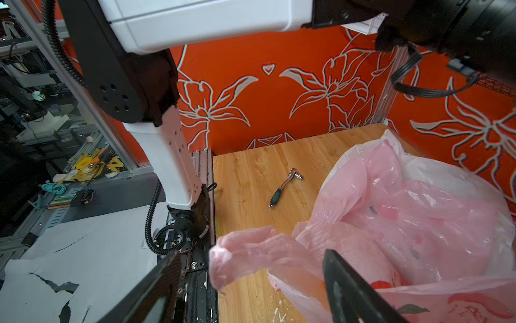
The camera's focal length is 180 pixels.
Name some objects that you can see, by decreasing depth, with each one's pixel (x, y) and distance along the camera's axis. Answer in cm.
- teal cable bundle: [57, 189], 63.2 cm
- ratchet wrench: [293, 173], 58.0 cm
- white paper sheet: [90, 264], 45.2 cm

